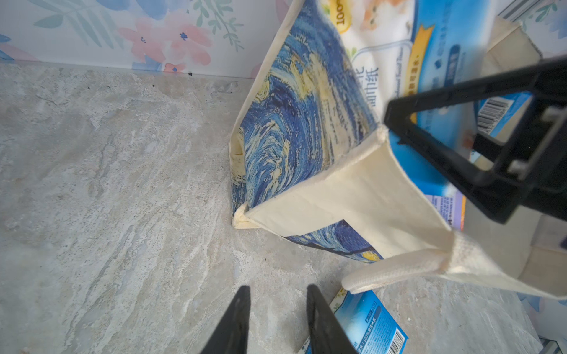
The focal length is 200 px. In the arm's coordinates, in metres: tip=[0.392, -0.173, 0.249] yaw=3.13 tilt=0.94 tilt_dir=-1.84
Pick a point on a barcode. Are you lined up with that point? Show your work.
Barcode: at (398, 339)
Going straight down, the gripper lands at: (228, 282)
Gap right in the image ≈ 0.238 m
Gap up in the image ≈ -0.072 m
Image right, in the arm's axes = (cos(yaw), sin(yaw)) = (cos(3.13), sin(3.13)) = (-1.000, 0.012)
Image up, in the arm's axes = (-sin(yaw), cos(yaw)) = (-0.012, -1.000)
Move = gap right × image right + gap up × image up = 0.238 × (-1.000, 0.012) + (-0.072) × (-0.012, -1.000) = (-0.237, 0.075) m
Goal = tip + move = (0.392, -0.173) + (-0.237, 0.075) = (0.155, -0.098) m
Length of the move = √((-0.237)² + 0.075²) = 0.249 m
Lined up (within 0.02 m)? 0.249 ≥ 0.02, so no
